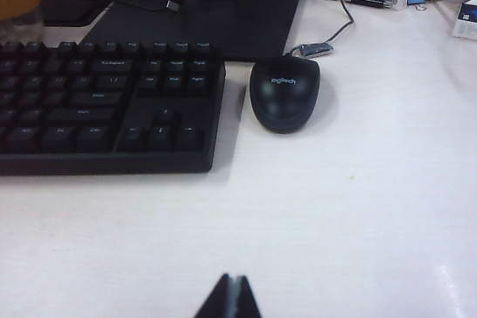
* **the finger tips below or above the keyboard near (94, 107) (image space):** Below.
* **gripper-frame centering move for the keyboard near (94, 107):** Left 128 mm, down 58 mm.
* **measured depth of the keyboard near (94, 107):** 302 mm.
